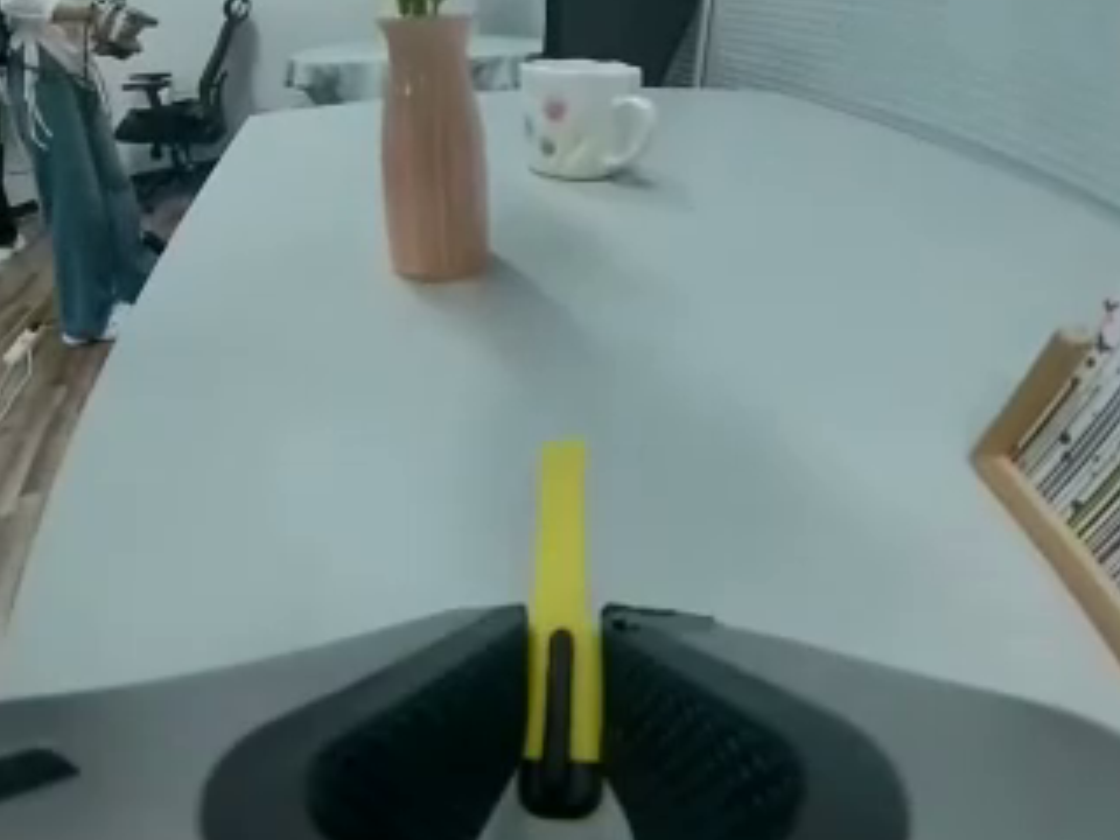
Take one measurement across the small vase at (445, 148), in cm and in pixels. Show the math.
Physical size ≈ 4.9 cm
Opposite edges: (383, 152), (481, 146)
Apparent size = √((481 − 383)² + (152 − 146)²) = 98 px
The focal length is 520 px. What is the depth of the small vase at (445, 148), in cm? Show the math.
Distance = focal length × physical size / apparent size = 520 × 4.9 / 98 = 26.0 cm
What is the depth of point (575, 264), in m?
0.295
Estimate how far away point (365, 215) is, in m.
0.356
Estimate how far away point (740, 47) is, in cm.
110.7
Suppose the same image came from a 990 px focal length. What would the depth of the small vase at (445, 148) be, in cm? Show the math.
Distance = focal length × physical size / apparent size = 990 × 4.9 / 98 = 49.5 cm
